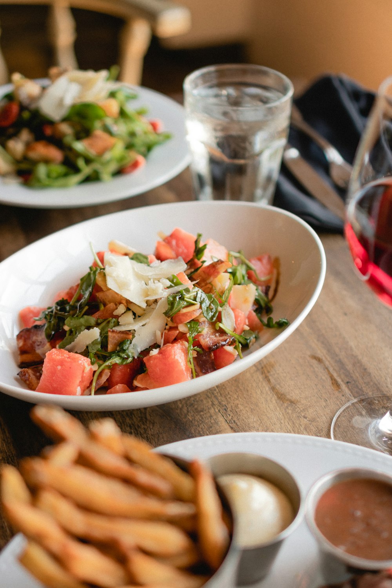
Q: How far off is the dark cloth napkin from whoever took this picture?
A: approx. 30.5 inches
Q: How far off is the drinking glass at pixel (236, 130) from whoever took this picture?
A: approx. 25.0 inches
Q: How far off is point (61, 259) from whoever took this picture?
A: approx. 22.4 inches
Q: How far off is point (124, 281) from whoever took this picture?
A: approx. 19.6 inches
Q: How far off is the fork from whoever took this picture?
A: approx. 28.8 inches
